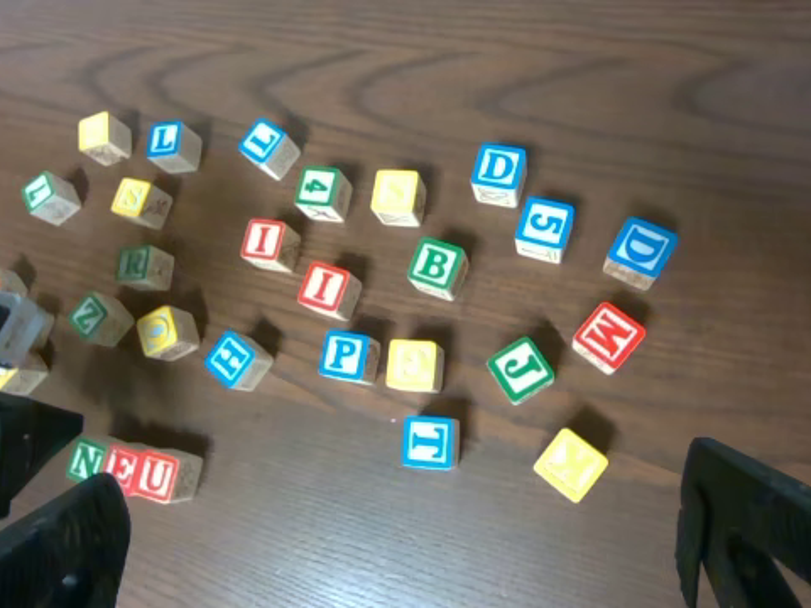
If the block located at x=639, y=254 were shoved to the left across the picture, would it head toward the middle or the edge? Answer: the middle
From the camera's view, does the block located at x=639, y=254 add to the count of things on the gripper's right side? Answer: yes
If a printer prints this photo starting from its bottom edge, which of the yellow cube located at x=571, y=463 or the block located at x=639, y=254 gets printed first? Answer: the yellow cube
